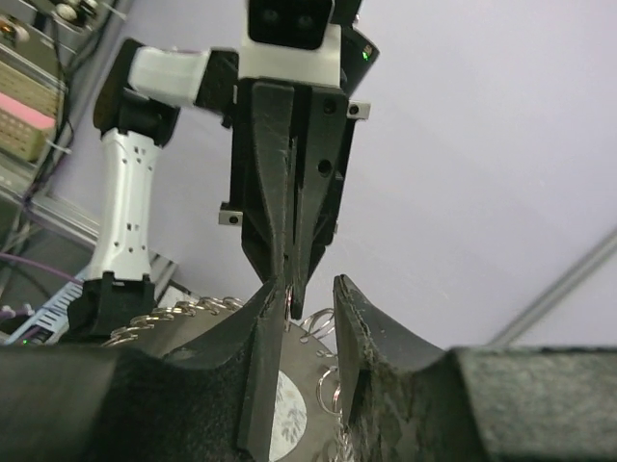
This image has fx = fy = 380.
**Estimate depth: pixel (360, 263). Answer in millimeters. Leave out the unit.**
813

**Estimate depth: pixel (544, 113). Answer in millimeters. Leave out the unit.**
690

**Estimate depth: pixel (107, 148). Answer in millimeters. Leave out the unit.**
486

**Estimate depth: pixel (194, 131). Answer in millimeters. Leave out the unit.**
699

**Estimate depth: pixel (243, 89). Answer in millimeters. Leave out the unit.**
204

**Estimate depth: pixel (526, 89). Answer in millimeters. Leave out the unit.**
673

